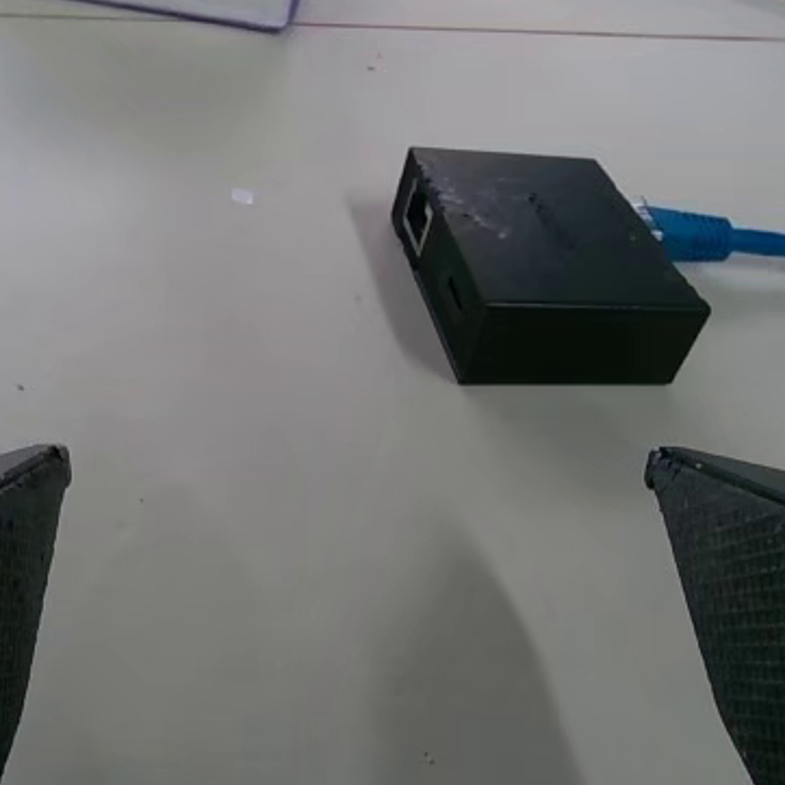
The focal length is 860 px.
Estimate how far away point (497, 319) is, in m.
0.144
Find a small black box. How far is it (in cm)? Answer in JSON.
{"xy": [549, 285], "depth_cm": 14.8}
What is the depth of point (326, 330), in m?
0.157
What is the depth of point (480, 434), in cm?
14.5
